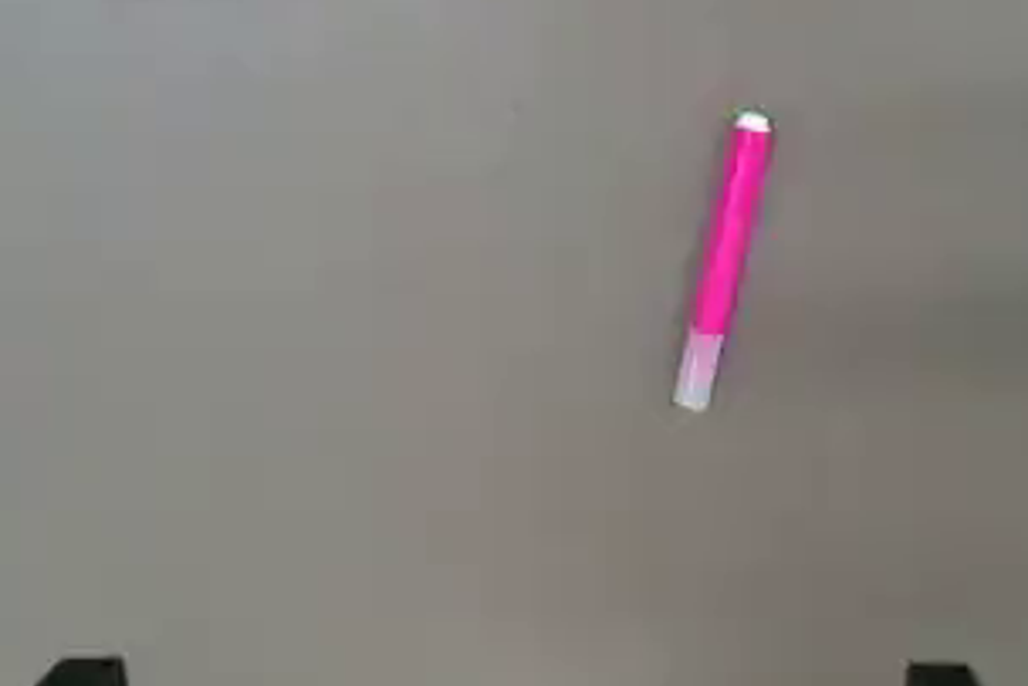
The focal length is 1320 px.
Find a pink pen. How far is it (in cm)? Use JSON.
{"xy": [749, 130], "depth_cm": 55.5}
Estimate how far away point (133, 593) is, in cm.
61.8
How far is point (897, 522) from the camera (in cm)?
59.5
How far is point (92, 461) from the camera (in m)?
0.61
